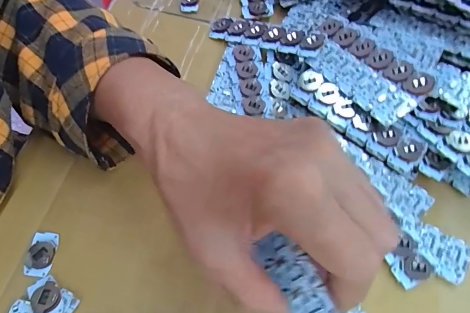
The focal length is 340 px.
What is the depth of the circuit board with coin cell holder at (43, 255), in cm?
23.8
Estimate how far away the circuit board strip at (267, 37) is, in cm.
31.1
